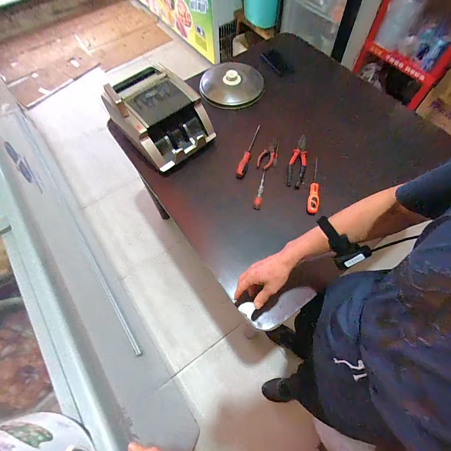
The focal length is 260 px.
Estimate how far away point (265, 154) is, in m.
0.874
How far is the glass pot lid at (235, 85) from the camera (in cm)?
105.4
